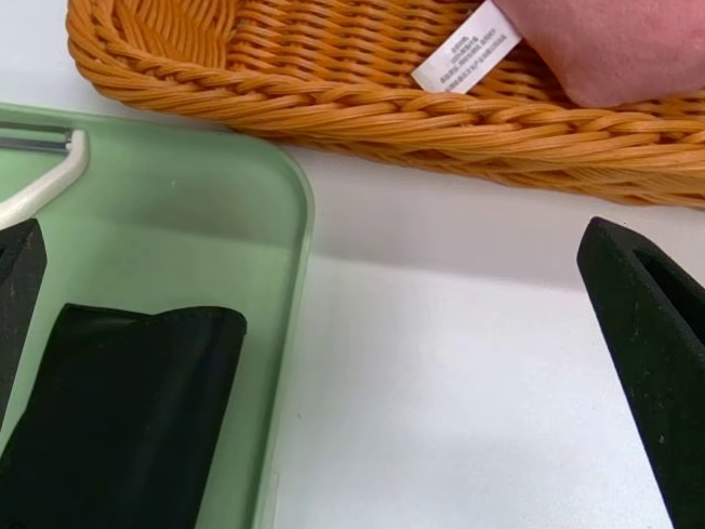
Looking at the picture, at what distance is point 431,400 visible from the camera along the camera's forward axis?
10.87 inches

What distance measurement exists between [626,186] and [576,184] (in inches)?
0.69

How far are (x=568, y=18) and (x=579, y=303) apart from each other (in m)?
0.110

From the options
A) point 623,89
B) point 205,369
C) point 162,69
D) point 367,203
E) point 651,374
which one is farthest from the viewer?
point 367,203

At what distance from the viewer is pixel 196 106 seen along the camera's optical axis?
20.6 centimetres

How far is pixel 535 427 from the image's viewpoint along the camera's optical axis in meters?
0.276

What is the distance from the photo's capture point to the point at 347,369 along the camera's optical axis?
0.277m

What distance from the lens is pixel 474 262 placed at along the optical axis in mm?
302

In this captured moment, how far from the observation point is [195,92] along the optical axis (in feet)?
0.675

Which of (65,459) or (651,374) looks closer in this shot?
(651,374)

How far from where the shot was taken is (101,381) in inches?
9.03

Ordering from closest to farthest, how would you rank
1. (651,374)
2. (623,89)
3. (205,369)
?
(651,374) < (205,369) < (623,89)

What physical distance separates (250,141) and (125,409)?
0.412 ft

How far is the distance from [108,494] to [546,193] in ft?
0.710

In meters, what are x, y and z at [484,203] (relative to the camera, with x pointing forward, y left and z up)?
(0.313, -0.055, 0.026)

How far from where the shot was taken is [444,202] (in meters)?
0.311

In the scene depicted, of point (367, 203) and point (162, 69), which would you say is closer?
point (162, 69)

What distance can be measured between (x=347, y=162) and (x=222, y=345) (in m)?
0.112

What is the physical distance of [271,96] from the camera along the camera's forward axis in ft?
0.684

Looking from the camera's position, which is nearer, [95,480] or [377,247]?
[95,480]

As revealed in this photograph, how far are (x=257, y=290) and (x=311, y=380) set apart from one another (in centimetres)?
4.2

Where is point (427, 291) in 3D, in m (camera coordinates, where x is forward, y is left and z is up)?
(0.294, -0.029, -0.011)

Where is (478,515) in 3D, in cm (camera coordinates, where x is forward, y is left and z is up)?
(26.1, -4.4, -9.0)
